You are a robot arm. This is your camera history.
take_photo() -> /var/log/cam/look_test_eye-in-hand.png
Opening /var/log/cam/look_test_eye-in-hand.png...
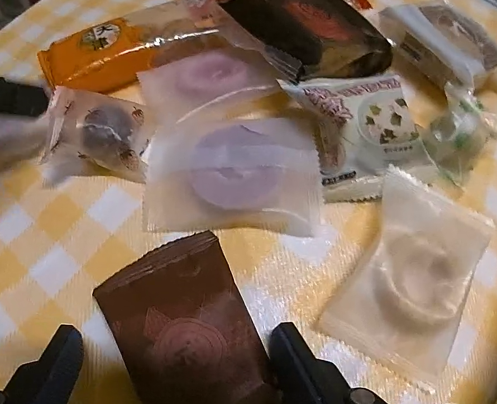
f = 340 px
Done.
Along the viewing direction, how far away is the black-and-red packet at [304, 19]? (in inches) 6.3
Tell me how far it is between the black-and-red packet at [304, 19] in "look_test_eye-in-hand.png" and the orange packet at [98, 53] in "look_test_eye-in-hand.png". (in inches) 4.4
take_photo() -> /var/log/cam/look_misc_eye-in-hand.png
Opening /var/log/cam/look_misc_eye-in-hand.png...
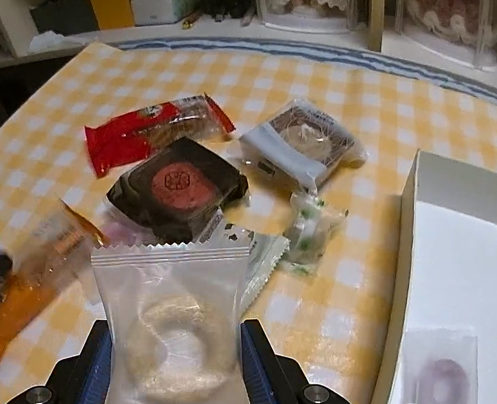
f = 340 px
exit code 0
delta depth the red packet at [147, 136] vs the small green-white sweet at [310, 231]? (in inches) 2.6
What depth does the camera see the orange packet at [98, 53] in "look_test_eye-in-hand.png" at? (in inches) 6.5
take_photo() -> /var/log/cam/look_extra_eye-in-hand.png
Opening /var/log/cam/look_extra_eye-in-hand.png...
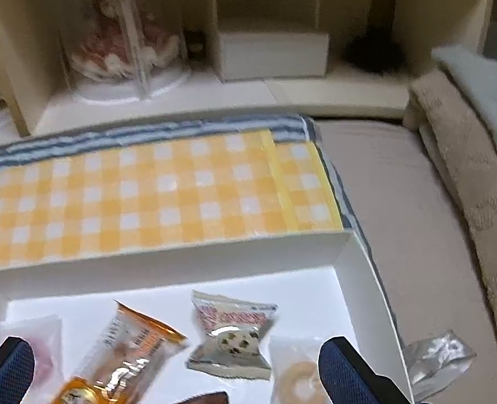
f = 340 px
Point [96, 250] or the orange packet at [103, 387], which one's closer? orange packet at [103, 387]
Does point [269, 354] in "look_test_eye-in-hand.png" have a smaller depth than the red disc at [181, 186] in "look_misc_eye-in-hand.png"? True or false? True.
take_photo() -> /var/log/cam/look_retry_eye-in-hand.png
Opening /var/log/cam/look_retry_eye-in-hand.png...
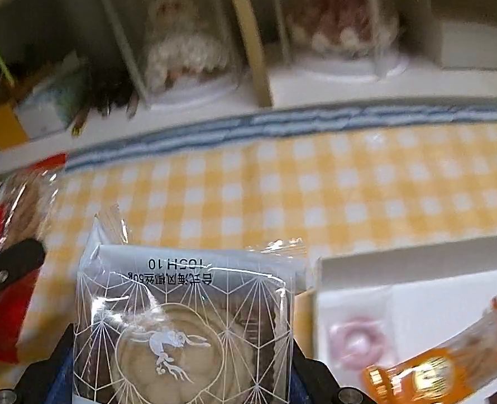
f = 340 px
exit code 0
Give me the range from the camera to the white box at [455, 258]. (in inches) 9.2
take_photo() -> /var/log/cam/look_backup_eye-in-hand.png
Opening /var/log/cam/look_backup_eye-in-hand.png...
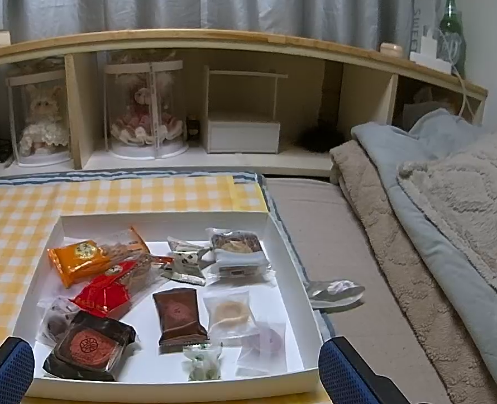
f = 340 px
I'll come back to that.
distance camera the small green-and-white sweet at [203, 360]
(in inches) 12.2
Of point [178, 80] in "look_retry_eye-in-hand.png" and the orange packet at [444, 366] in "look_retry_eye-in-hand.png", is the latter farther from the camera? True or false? False.
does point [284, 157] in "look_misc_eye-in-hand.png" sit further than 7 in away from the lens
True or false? True.
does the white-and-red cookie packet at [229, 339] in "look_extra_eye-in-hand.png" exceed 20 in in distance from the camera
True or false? False.
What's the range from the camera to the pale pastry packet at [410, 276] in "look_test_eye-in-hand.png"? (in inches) 4.9
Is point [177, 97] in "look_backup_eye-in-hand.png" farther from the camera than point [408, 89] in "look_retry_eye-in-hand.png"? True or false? True.
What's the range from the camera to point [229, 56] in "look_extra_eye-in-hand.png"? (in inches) 18.4
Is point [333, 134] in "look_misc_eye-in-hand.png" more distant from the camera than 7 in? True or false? True.
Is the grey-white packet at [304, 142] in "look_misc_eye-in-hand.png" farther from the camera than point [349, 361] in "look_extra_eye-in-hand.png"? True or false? True.
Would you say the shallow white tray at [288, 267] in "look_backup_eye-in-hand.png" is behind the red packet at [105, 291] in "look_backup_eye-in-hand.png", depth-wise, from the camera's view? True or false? True.
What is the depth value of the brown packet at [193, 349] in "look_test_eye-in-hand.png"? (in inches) 4.1
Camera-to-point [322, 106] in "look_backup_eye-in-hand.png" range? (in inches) 37.7
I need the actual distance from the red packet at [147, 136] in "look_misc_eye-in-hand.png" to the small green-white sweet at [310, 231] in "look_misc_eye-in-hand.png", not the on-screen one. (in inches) 6.3
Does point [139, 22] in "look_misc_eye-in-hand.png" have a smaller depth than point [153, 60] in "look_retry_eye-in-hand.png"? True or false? False.
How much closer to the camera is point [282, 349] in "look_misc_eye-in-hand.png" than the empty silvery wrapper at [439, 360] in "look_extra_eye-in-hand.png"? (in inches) 2.4
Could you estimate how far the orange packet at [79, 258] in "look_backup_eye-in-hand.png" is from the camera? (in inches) 15.2
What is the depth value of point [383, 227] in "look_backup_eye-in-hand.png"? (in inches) 21.4
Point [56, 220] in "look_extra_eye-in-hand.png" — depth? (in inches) 12.0
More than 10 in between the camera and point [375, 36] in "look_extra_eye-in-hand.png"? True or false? True.
